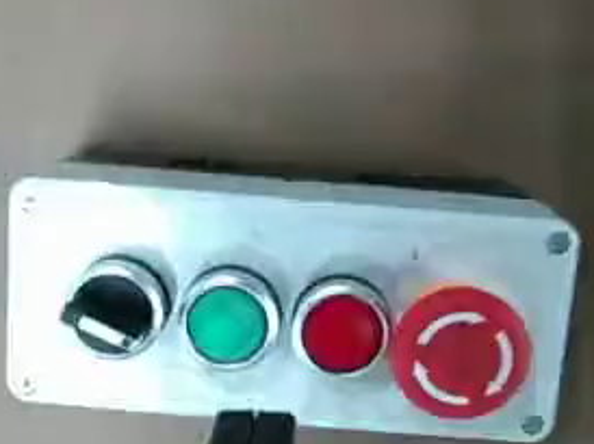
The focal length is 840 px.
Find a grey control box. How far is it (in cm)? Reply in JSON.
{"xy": [289, 304], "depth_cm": 25.0}
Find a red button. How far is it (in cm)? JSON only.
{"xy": [343, 330], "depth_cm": 24.1}
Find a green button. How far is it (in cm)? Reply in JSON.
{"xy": [228, 321], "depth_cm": 24.1}
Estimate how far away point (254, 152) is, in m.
0.312
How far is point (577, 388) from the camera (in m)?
0.326
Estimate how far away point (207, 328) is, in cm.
24.1
